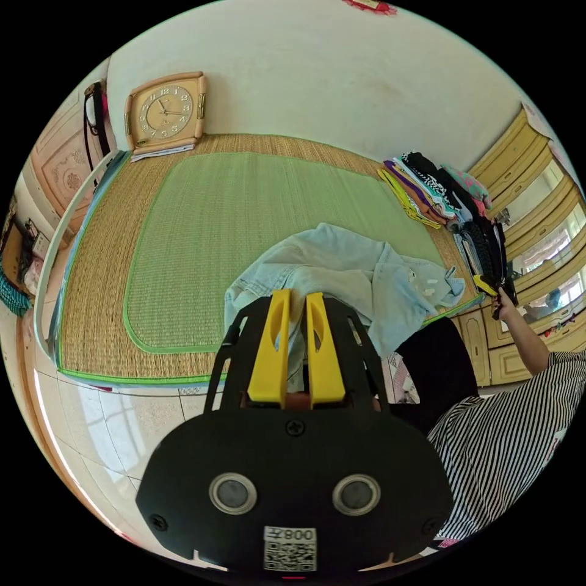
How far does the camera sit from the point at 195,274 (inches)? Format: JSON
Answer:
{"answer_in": 14.6}
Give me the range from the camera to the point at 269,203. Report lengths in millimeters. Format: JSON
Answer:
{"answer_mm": 501}
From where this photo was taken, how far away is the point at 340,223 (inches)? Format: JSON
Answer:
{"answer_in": 21.8}
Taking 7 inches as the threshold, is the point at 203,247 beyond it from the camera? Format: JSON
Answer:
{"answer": true}
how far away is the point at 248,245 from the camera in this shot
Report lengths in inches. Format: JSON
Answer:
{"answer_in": 17.1}
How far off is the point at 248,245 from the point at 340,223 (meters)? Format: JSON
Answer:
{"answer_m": 0.329}
